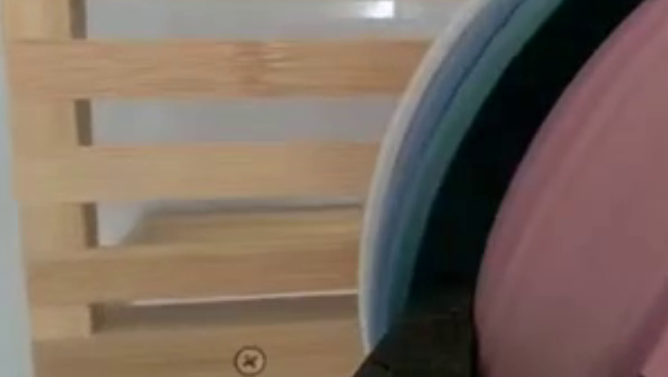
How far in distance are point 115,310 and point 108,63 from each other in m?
0.068

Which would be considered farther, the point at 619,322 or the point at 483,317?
the point at 483,317

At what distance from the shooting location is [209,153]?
19.8cm

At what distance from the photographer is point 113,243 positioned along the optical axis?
0.203 meters

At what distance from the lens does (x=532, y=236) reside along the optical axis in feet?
0.271

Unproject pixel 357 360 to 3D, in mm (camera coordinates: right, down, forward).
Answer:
(7, 50, 212)

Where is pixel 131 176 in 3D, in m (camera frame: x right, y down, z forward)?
(-0.053, -0.003, 0.197)

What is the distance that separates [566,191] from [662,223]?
0.019 meters

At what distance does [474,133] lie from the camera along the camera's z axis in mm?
113

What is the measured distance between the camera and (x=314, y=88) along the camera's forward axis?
19.7 centimetres

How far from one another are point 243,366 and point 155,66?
0.283 ft

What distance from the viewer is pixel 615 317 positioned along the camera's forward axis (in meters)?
0.062

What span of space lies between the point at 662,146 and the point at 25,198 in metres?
0.170

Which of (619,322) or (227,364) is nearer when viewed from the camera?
(619,322)

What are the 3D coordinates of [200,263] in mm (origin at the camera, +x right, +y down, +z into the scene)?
(-36, 20, 203)

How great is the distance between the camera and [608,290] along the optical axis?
2.55 inches

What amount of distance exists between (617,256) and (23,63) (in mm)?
166

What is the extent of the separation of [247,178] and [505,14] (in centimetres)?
10.2

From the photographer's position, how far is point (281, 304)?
20.7cm

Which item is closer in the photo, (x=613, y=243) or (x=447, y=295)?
(x=613, y=243)

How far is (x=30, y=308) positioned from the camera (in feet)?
0.661

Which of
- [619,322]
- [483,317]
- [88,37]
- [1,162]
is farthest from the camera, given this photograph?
[1,162]

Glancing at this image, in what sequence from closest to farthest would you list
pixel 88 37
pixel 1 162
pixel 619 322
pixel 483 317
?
pixel 619 322, pixel 483 317, pixel 88 37, pixel 1 162
